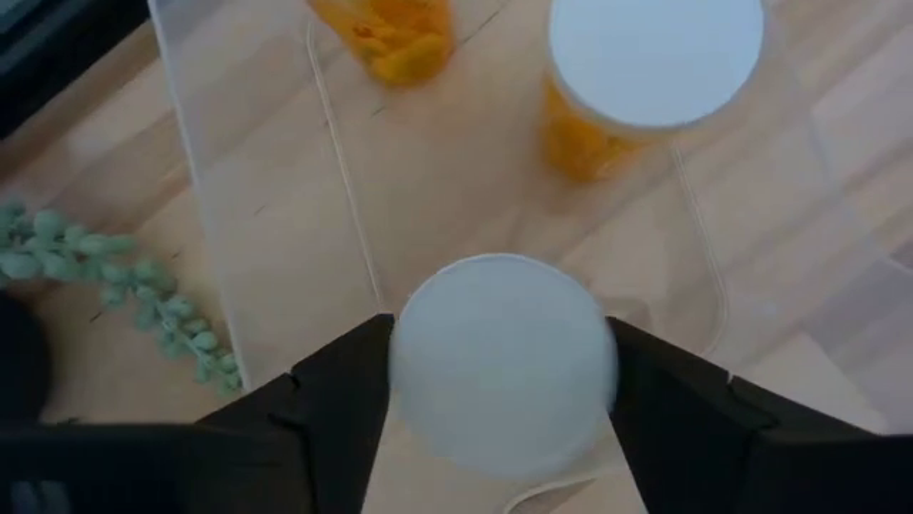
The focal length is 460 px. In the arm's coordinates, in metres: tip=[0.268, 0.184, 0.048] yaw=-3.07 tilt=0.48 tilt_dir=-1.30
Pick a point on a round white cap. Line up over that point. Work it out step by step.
Round white cap: pixel (502, 349)
Spot straight below the gripper: (502, 342)
Error right in the picture ≈ 0.000 m
Error up in the picture ≈ -0.001 m
Picture right, in the arm's axes = (cos(yaw), sin(yaw)) = (cos(-3.07), sin(-3.07)) = (-0.997, -0.072)
Picture up, in the arm's axes = (-sin(yaw), cos(yaw)) = (0.072, -0.997)
Move = error right * picture right + error up * picture up = 0.000 * (-0.997, -0.072) + (-0.001) * (0.072, -0.997) = (0.000, 0.001) m
Target = tip + move = (0.268, 0.184) + (0.000, 0.001) = (0.268, 0.185) m
Length of the move = sqrt(0.000^2 + 0.001^2) = 0.001 m
Lined up to begin with (within 0.02 m)? 0.001 < 0.02, so yes
